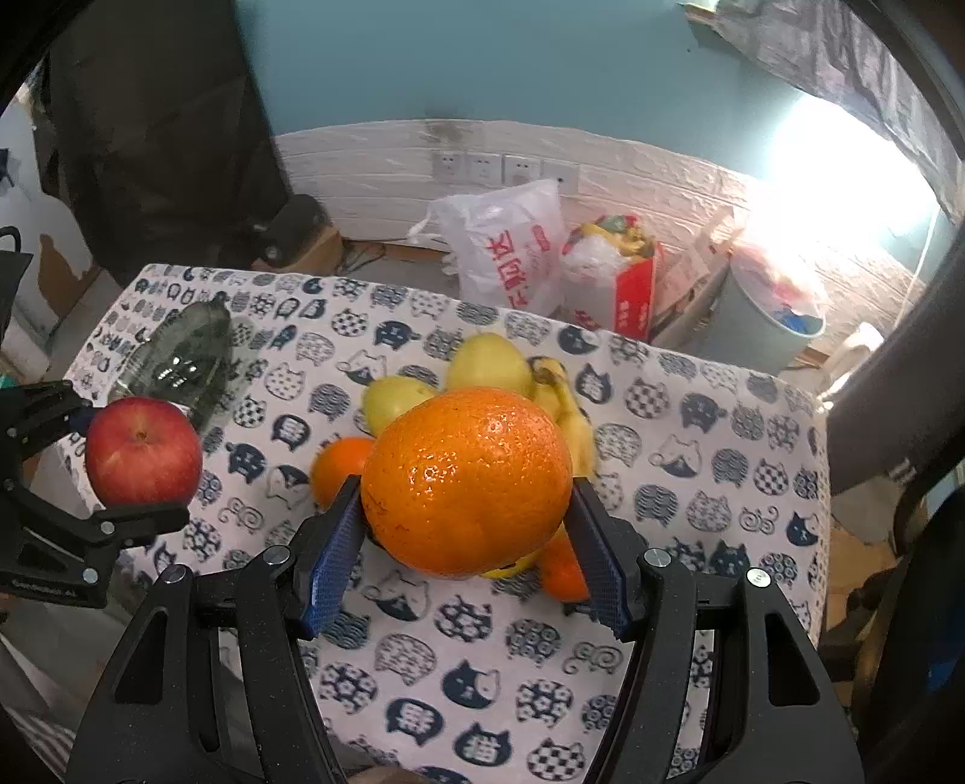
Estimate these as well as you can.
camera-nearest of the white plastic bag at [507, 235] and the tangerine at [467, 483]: The tangerine.
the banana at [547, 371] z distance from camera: 11.0 in.
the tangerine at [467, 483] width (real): 2.3 in.
